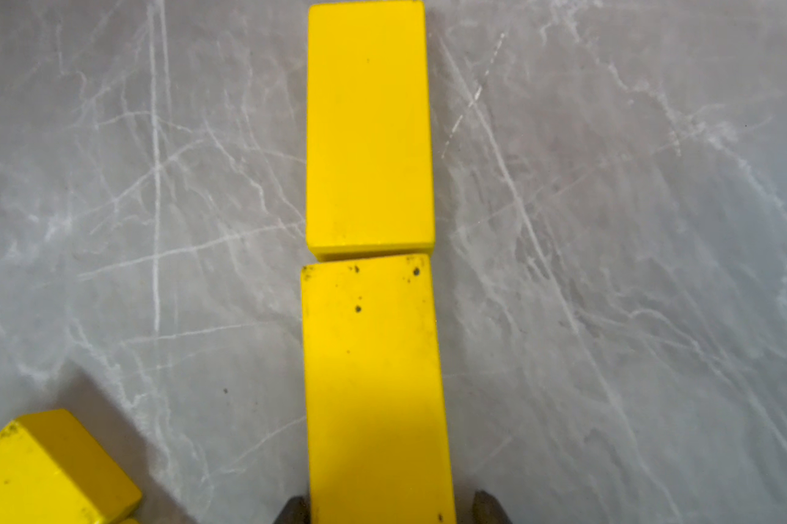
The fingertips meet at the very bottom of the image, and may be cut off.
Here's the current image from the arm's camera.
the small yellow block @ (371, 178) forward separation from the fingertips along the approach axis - 3.7 cm
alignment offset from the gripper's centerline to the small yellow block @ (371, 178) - left: 0.6 cm; up: 6.5 cm
